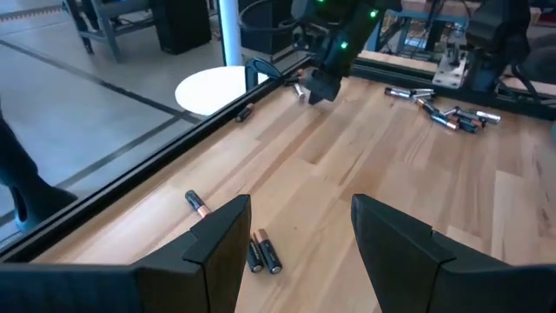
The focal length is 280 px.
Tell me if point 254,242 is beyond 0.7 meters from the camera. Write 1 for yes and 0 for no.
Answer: 0
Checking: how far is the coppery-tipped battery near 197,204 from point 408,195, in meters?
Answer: 0.265 meters.
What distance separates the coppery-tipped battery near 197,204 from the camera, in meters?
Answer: 0.338 meters.
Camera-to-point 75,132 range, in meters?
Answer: 2.055 meters.
